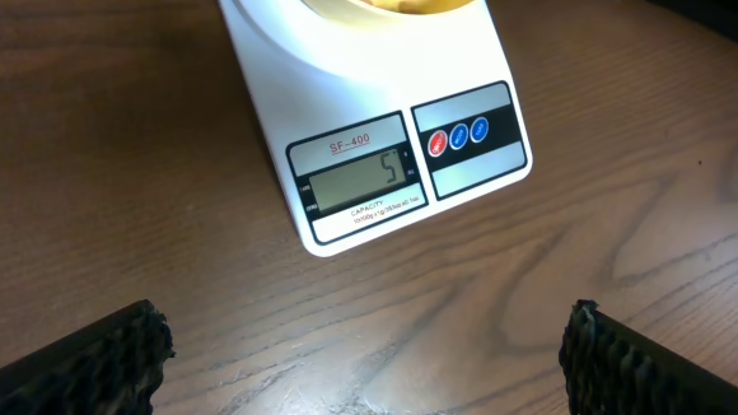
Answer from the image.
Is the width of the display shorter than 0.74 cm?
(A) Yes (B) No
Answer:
B
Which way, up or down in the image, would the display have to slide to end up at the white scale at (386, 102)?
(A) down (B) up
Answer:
B
